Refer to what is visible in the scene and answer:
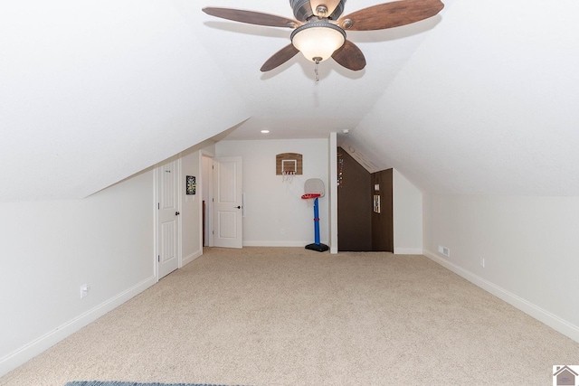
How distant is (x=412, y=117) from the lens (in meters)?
3.39

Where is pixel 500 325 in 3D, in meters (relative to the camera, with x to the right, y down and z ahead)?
(1.97, 1.24, 2.70)

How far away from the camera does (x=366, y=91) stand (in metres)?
3.39

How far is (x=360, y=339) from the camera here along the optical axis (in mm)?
2496

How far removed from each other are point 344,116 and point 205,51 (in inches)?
102

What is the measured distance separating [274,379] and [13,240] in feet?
7.16

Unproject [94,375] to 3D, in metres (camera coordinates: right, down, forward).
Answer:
(-1.36, 1.27, 2.02)

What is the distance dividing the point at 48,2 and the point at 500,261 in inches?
176

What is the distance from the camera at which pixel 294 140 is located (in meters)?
6.59

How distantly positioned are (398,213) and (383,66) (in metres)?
3.75

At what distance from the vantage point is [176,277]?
4.31 m

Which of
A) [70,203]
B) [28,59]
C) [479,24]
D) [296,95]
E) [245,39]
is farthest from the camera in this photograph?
[296,95]

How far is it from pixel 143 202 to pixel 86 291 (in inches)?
50.5

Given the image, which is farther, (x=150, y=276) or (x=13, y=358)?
(x=150, y=276)

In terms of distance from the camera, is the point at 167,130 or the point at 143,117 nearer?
the point at 143,117

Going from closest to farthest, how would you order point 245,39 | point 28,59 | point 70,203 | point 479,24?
point 28,59, point 479,24, point 245,39, point 70,203

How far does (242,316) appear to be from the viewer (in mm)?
2951

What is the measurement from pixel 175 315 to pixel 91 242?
1126mm

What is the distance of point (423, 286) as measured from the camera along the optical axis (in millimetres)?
3863

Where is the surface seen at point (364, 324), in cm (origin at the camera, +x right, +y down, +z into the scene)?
(71, 126, 277)

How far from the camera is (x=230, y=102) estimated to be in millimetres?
3436

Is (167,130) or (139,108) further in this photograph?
(167,130)

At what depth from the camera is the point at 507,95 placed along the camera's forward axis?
211 centimetres
